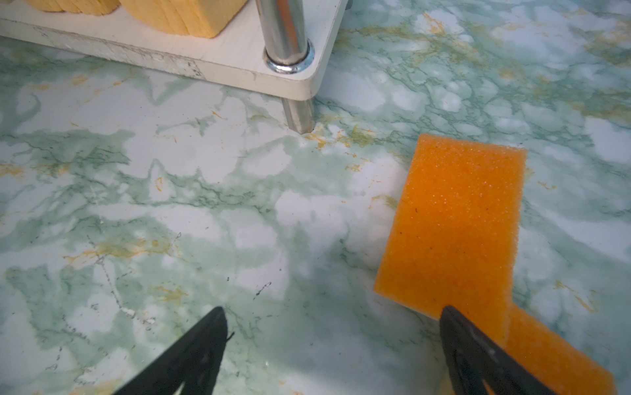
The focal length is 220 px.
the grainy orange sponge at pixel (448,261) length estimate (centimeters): 11.1
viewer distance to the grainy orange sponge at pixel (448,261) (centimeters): 13.3
